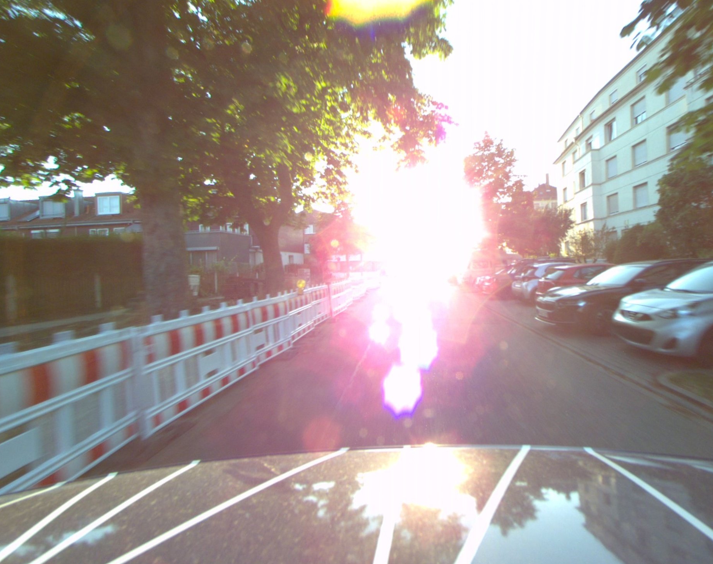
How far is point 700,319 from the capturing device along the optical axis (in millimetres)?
4052

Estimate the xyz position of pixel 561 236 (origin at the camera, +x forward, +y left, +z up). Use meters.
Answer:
(29.03, -18.43, 4.04)

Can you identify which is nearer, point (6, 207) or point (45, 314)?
point (45, 314)

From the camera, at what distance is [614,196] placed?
25.7m

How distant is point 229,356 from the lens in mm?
5205

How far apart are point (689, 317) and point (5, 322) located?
13960mm

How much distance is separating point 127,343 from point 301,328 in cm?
305

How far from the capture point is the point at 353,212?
2691 cm

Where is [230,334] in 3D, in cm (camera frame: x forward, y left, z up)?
(505, 161, -70)

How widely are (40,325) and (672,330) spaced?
13696 mm

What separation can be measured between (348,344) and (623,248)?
52.7ft

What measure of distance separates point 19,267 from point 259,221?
5.97 meters

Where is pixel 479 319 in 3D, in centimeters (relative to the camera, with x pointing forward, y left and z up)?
(1055, -390, -117)

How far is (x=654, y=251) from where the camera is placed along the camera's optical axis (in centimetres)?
1490

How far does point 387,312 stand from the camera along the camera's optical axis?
42.2ft

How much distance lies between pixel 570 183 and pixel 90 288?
1563 inches

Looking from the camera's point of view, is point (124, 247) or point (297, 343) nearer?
point (297, 343)

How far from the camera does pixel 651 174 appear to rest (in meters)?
21.1

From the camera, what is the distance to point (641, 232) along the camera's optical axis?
15.4m

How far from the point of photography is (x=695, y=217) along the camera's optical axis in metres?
12.9

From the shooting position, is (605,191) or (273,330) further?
(605,191)

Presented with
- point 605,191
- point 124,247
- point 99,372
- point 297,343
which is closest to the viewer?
point 99,372

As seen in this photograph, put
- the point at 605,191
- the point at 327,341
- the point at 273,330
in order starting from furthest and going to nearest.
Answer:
the point at 605,191 > the point at 327,341 > the point at 273,330
